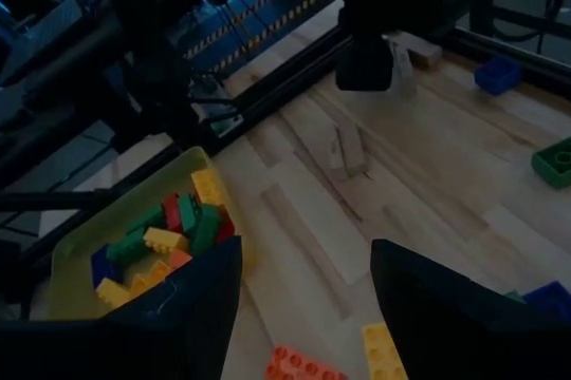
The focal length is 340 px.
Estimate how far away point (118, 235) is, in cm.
49.7
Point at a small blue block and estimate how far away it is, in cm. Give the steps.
Pixel: (499, 74)
Opposite edges: (489, 61), (507, 89)
Size in the image = sqrt((507 - 489)**2 + (89 - 61)**2) = 33 px
Actual size ~ 3.7 cm
Distance = focal length * actual size / size in the image = 340 * 3.7 / 33 = 38.1 cm
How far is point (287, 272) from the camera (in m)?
0.37
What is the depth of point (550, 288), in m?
0.25
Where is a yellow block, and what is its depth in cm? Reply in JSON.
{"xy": [163, 241], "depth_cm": 43.4}
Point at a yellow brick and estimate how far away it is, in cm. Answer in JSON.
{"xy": [111, 291], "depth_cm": 42.3}
